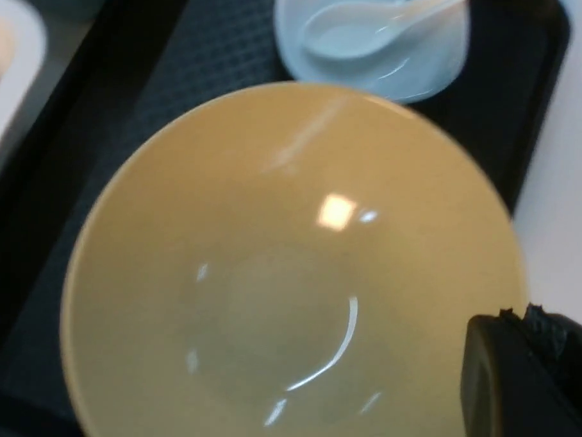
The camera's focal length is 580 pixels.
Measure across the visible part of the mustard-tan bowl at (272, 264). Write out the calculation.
True size: about 22.1 cm
Opposite edges: (71, 259), (519, 259)
Size in pixels = 519 - 71 = 448 px
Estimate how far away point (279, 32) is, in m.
0.394
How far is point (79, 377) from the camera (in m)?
0.262
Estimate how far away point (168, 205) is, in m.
0.323
